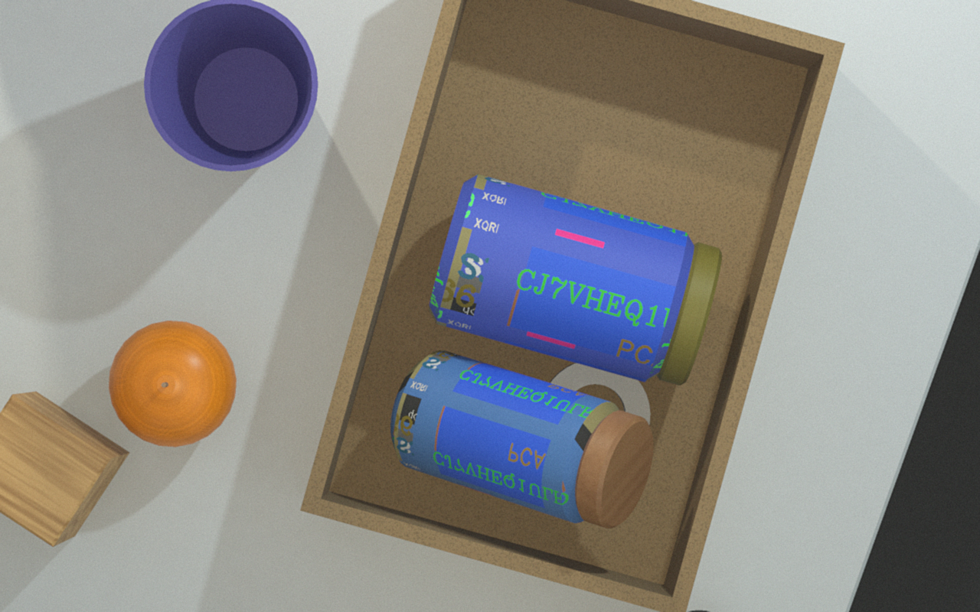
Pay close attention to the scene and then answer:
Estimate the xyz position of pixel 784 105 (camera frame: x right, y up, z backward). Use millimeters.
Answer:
(155, 106, -1492)

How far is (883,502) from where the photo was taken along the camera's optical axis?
1.492 meters

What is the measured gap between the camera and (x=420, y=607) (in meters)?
1.492

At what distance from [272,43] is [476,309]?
0.589ft

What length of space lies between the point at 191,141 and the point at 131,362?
11.6 centimetres

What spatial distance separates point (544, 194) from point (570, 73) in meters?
0.085

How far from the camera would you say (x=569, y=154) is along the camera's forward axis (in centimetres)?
149.1

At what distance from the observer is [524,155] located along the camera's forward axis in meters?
1.491

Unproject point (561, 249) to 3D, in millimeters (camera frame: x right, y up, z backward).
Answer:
(36, 29, -1413)

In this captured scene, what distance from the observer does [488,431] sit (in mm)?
1410

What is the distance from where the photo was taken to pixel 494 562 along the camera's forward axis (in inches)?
55.79

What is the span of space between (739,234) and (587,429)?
0.161 meters

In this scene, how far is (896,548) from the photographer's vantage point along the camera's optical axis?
2168 millimetres

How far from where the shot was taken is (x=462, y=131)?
1491 millimetres
